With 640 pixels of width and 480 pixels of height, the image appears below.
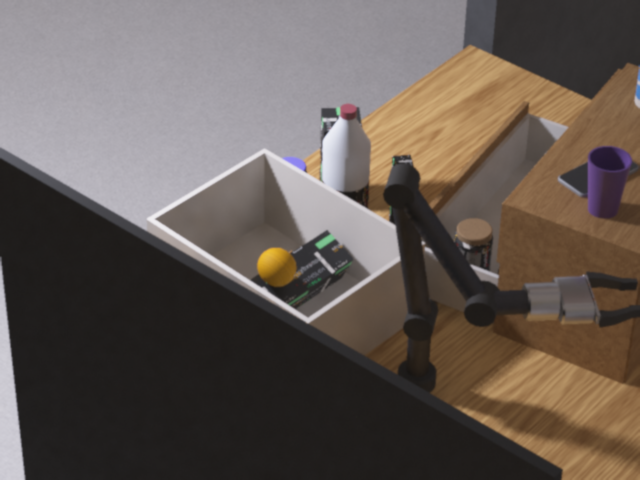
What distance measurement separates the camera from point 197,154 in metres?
5.006

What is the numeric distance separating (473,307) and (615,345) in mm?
380

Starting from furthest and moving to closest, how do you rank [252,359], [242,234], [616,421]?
[242,234]
[616,421]
[252,359]

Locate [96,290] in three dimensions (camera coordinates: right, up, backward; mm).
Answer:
(-362, -82, -3138)

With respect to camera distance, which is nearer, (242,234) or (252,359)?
(252,359)

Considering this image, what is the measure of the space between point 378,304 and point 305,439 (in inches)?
20.03

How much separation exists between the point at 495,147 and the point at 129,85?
1745 millimetres

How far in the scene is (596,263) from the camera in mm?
3283

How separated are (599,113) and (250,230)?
700mm

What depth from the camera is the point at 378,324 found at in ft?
11.273

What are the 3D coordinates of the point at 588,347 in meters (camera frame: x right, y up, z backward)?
(0.471, -0.189, -3.399)

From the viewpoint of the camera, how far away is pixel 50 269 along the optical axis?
10.500 ft

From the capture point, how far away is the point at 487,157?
3.720 m

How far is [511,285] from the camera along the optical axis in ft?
11.204

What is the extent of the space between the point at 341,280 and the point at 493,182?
0.392 metres

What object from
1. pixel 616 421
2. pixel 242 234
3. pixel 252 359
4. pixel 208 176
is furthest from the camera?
pixel 208 176

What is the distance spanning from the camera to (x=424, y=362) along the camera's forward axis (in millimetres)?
3338

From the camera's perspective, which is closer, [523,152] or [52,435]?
[52,435]

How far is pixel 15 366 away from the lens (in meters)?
3.440

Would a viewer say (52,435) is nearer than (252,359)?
No

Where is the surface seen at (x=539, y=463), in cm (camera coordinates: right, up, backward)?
(29.7, -30.2, -262.1)

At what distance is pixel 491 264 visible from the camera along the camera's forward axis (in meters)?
3.636

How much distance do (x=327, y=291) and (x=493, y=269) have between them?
31.7cm
